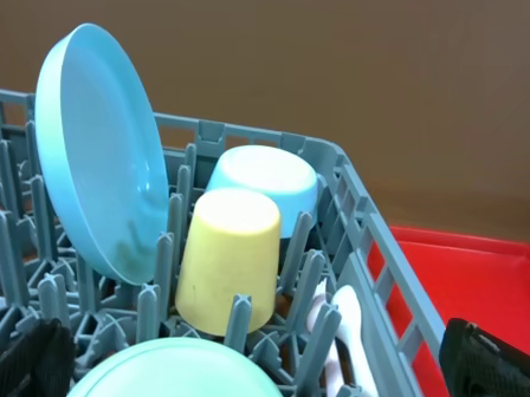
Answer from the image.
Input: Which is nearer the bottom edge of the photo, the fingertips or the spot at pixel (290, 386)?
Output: The spot at pixel (290, 386).
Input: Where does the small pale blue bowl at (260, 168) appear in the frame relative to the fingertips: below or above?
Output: Above.
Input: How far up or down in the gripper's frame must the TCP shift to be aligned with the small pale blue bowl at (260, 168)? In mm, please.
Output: Down: 55 millimetres.
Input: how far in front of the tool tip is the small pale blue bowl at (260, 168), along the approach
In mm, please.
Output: Roughly 261 millimetres.
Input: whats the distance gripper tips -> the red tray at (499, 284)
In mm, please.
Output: Roughly 425 millimetres.
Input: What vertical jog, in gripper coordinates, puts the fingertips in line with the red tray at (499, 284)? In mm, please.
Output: Down: 193 millimetres.
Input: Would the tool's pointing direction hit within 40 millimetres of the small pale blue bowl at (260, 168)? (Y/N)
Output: N.
